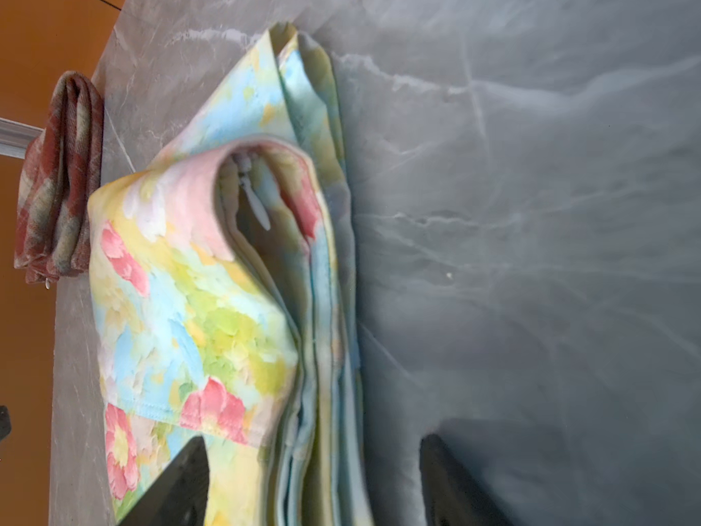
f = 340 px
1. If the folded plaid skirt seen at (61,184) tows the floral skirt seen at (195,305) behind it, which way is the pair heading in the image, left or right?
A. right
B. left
B
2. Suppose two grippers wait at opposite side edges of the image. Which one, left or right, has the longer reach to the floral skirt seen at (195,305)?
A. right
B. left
A
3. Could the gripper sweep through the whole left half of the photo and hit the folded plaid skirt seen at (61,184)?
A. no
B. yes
B
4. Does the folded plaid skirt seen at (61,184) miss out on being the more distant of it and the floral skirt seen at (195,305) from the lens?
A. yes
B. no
B
